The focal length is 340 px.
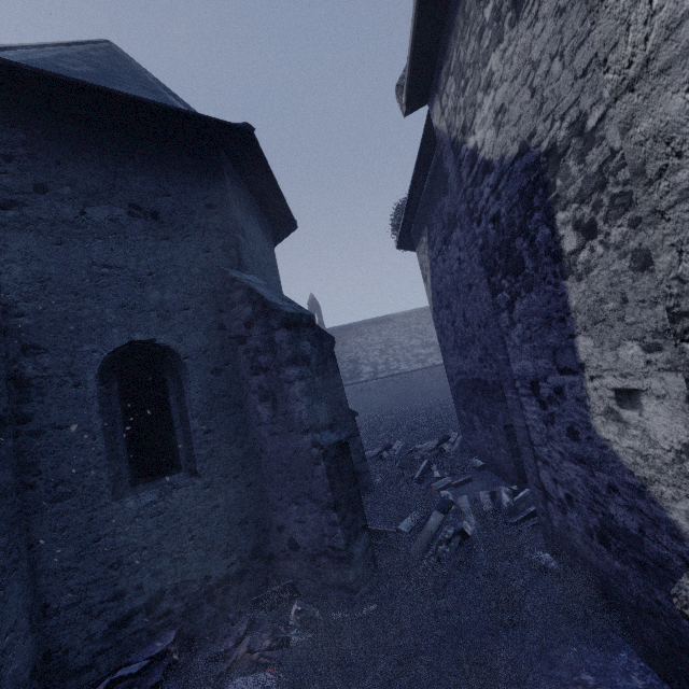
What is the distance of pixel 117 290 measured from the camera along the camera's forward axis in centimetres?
455

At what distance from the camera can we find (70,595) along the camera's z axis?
369 centimetres

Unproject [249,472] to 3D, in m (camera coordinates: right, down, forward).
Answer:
(-1.38, 1.85, 5.01)

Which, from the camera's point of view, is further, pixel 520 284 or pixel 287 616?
pixel 287 616

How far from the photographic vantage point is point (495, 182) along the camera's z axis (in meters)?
3.78

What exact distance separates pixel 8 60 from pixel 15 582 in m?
5.47

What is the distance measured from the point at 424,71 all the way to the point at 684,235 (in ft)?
17.2

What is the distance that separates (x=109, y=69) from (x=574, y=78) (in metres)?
7.73

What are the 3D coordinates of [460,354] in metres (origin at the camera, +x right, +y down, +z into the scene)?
(2.98, 0.26, 8.87)

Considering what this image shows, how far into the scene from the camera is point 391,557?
5.13m

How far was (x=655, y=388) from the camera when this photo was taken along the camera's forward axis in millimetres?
2281

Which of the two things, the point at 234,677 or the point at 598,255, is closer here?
the point at 598,255

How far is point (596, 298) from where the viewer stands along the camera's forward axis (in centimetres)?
263

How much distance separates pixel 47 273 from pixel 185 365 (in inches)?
74.8

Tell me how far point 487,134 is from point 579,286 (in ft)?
6.80

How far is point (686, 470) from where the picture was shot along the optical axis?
2184 millimetres

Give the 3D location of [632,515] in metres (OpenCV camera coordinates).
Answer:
(2.32, 1.37, 2.78)

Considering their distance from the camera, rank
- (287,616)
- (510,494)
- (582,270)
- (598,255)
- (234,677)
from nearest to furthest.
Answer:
1. (598,255)
2. (582,270)
3. (234,677)
4. (287,616)
5. (510,494)

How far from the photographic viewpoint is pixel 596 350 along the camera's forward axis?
2762mm

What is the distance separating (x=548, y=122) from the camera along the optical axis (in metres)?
2.73

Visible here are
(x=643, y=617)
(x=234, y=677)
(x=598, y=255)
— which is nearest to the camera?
(x=598, y=255)

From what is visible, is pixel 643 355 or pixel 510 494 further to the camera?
pixel 510 494

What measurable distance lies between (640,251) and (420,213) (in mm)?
8139
